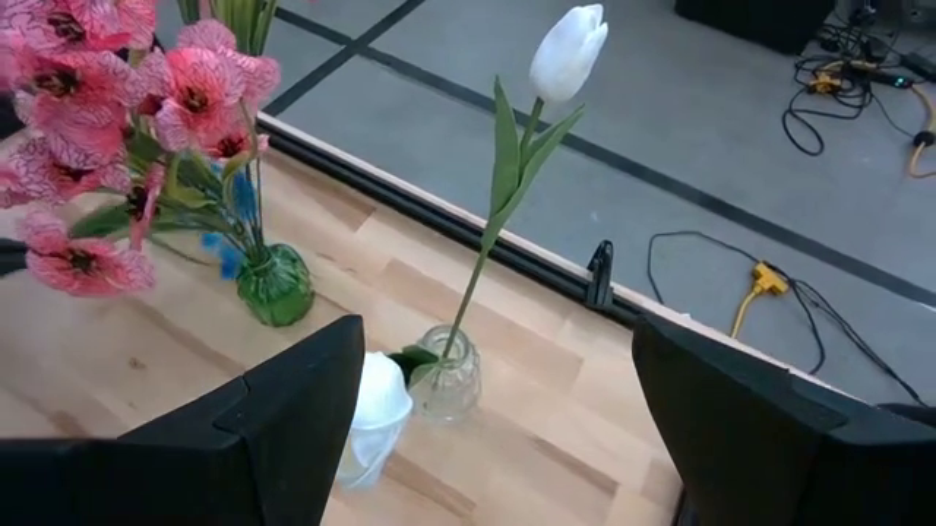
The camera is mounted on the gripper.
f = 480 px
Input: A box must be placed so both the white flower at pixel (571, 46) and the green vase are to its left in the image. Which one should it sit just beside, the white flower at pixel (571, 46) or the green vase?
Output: The white flower
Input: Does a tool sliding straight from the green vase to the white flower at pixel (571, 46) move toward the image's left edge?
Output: No
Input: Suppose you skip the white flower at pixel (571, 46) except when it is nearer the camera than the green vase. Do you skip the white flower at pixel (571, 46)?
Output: No
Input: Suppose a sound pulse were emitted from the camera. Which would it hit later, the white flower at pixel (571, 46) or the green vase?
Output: The green vase
